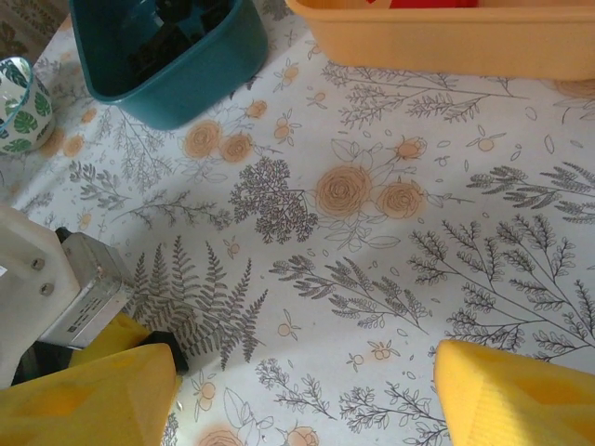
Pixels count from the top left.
The leaf-patterned bowl at <25, 101> closer than 90 centimetres to the fingertips?
yes
Which is closer to the hand's fingertips, the orange tray at <542, 39> or the teal tray at <228, 56>?
orange tray
